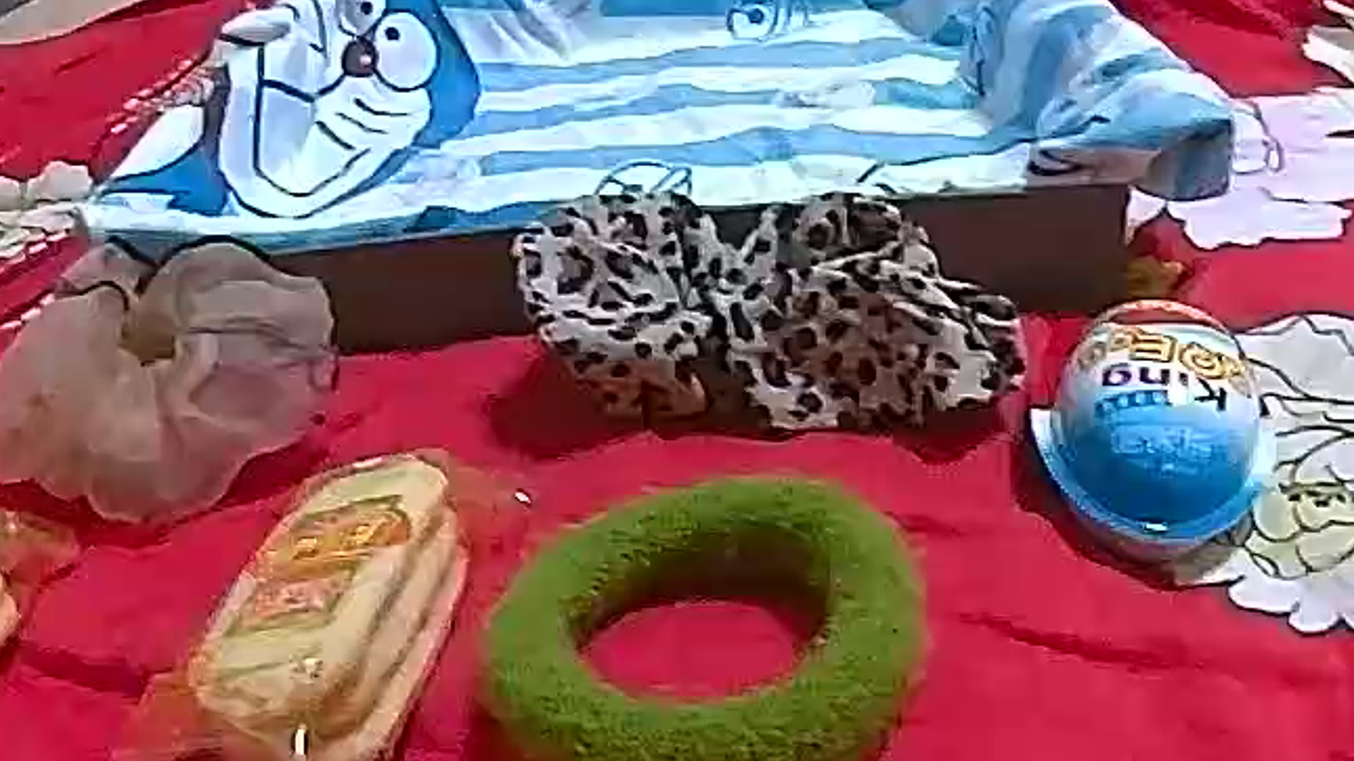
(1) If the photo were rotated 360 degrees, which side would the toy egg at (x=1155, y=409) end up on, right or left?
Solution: right
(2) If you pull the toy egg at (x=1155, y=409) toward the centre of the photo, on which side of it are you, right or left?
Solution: left
